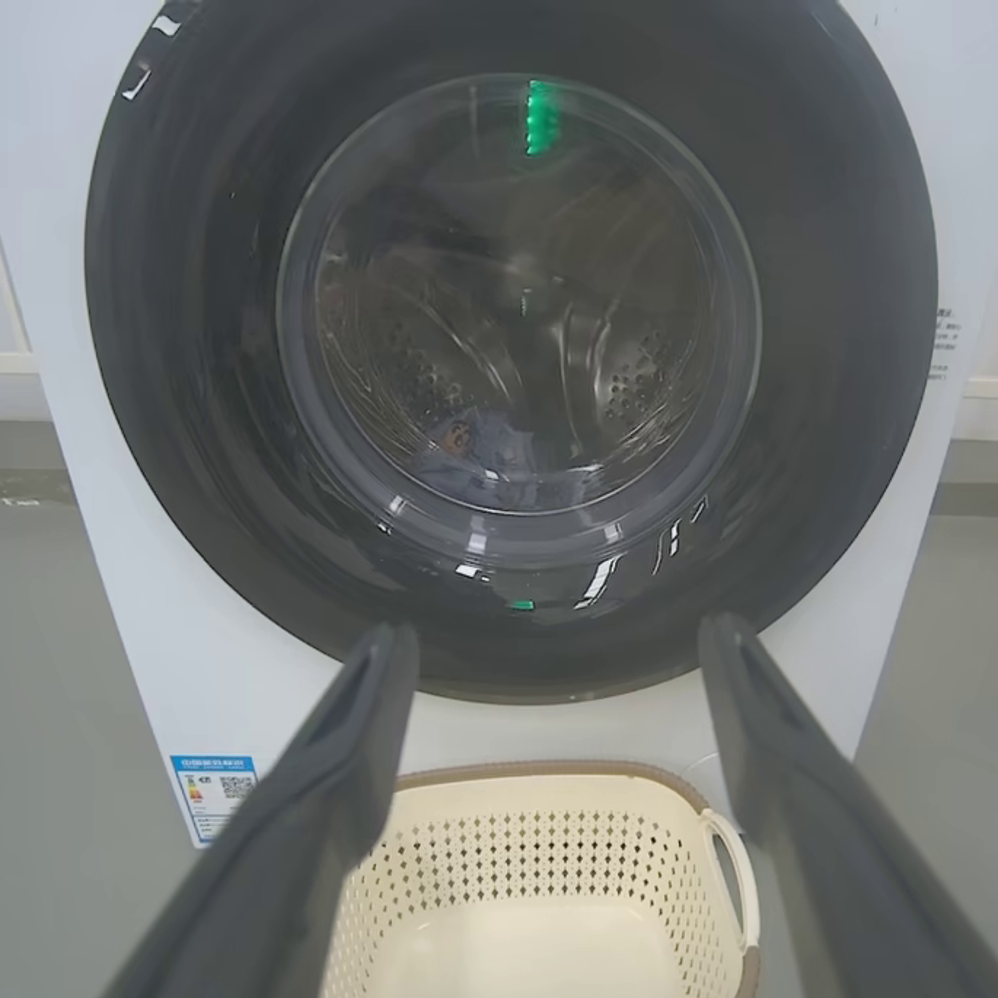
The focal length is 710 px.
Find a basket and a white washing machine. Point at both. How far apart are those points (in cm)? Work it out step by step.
Basket: pixel (536, 927), depth ~ 56.8 cm
White washing machine: pixel (491, 267), depth ~ 44.9 cm
Offset in the image plane ~ 49.0 cm
Depth offset = 56.8 - 44.9 = 11.9 cm
Distance = sqrt(offset in the image plane**2 + depth offset**2) = sqrt(49.0**2 + 11.9**2) = 50.4 cm
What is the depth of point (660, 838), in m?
0.553
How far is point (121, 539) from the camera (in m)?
0.466
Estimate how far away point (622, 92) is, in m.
0.370
